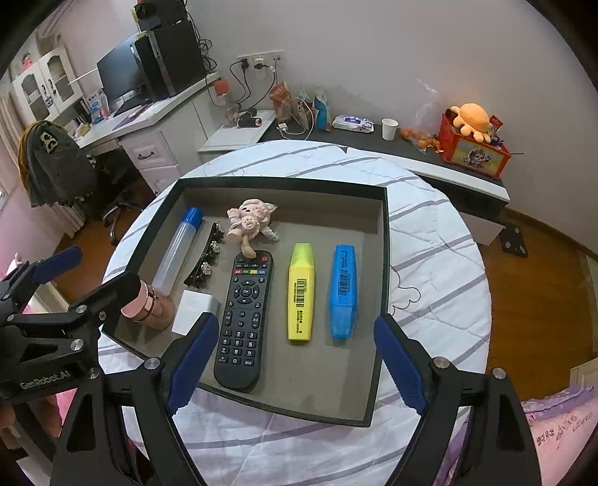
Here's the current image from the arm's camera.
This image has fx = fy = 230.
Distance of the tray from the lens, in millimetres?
About 192 millimetres.
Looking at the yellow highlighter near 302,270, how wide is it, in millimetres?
About 25 millimetres.
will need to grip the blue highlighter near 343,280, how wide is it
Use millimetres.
About 26 millimetres.
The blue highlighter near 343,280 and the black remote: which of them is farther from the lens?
The blue highlighter.
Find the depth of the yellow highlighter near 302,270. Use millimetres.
About 234 millimetres.
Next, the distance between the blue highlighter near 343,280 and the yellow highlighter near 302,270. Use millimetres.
About 43 millimetres.
